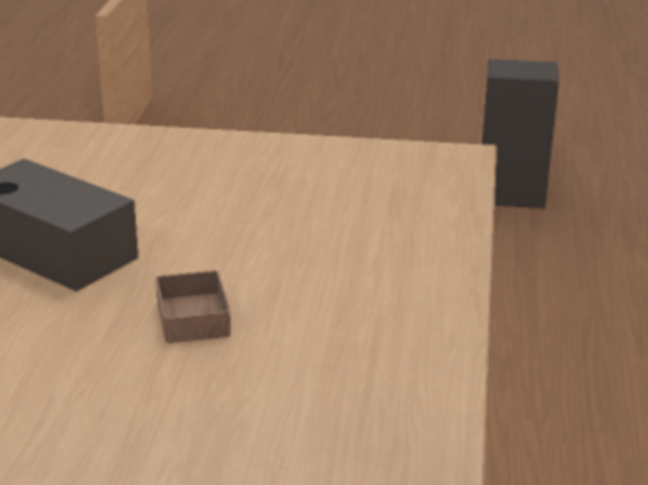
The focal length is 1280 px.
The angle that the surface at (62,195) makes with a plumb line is 90 deg.
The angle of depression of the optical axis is 28 deg.
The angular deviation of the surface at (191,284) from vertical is 0 deg.
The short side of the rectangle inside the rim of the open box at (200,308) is 0.057 meters.
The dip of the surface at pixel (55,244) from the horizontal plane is 90 deg.
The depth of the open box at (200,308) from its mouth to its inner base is 0.025 meters.
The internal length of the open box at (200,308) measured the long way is 0.075 meters.
